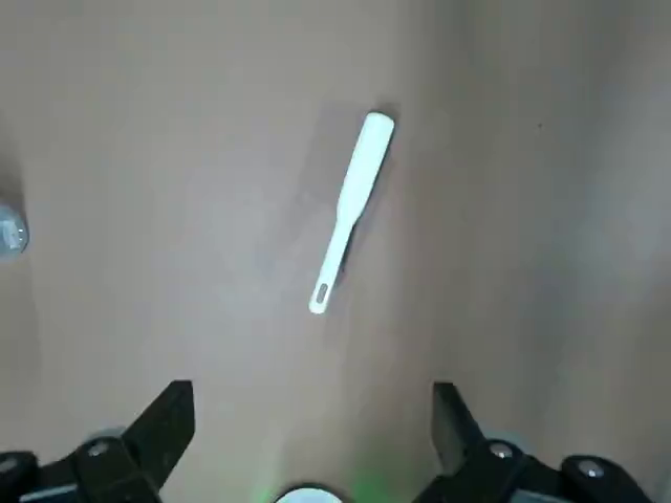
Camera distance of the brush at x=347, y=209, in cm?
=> 54.9
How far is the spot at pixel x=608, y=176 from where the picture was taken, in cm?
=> 58.4
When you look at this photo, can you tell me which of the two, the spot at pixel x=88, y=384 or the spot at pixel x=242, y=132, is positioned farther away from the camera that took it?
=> spot at pixel x=88, y=384
